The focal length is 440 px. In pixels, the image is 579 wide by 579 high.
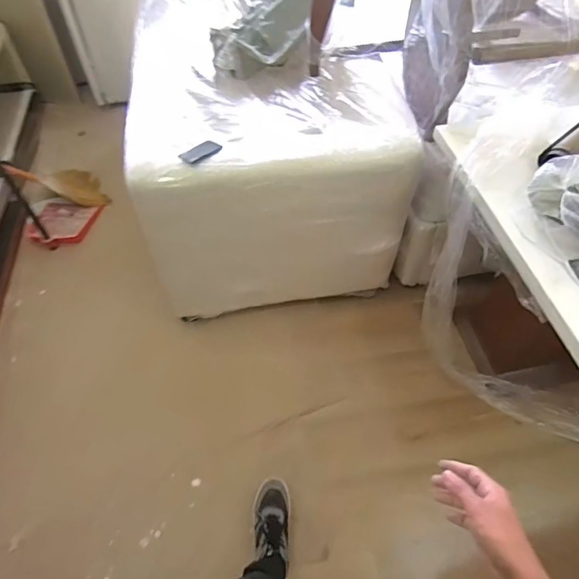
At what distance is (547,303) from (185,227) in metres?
1.058

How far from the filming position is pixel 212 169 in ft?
4.019

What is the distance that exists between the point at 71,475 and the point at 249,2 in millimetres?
2143

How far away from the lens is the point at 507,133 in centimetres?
120.4

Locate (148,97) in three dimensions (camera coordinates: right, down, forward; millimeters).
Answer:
(-497, -678, 1509)

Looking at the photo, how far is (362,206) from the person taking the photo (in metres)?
1.438

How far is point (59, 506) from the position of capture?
1.417 metres

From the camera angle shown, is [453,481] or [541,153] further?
[541,153]

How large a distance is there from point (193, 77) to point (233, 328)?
3.196 ft

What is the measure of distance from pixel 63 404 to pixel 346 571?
1109mm

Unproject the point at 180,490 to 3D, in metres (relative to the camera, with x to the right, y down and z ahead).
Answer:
(-0.353, 0.648, 1.440)

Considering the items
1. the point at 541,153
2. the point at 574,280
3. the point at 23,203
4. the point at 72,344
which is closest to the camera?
the point at 574,280

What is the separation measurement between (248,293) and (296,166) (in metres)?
0.603

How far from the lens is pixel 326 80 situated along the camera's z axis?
1.547 m

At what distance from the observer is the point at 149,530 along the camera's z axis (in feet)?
4.521

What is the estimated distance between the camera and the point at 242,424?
1.530m

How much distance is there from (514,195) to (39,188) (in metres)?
2.242

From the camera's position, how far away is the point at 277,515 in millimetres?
1285

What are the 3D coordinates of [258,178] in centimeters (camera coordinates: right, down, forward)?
(-9.2, -33.2, 129.2)

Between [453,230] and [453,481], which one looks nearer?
[453,481]

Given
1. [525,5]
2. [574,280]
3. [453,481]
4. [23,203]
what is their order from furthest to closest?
1. [23,203]
2. [525,5]
3. [574,280]
4. [453,481]

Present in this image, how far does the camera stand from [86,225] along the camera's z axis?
210.7 centimetres
